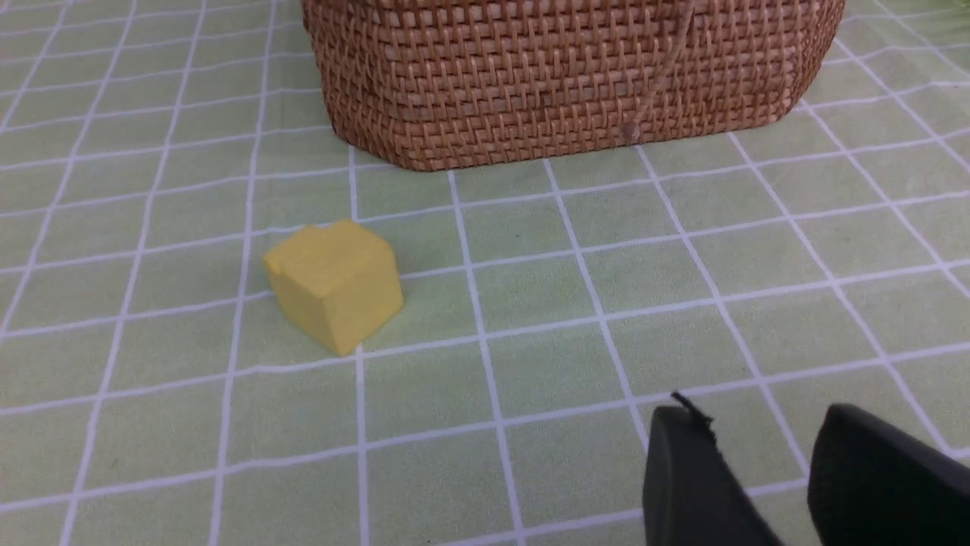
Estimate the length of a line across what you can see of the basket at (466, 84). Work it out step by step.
Real size ~ 24.4 cm
Edge pixels: (321, 85), (808, 85)
Apparent size = 808 - 321 = 487 px
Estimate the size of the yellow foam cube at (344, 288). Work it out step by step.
Real size ~ 4.8 cm
Edge pixels: (296, 232), (378, 327)
Apparent size = sqrt((378 - 296)**2 + (327 - 232)**2) = 125 px
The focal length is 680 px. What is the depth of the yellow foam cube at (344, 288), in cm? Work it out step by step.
Depth = focal length * real size / apparent size = 680 * 4.8 / 125 = 26.1 cm
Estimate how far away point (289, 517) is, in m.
0.220
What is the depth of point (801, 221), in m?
0.302
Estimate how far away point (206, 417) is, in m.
0.248
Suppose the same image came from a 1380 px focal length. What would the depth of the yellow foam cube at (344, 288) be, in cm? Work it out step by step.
Depth = focal length * real size / apparent size = 1380 * 4.8 / 125 = 53.0 cm
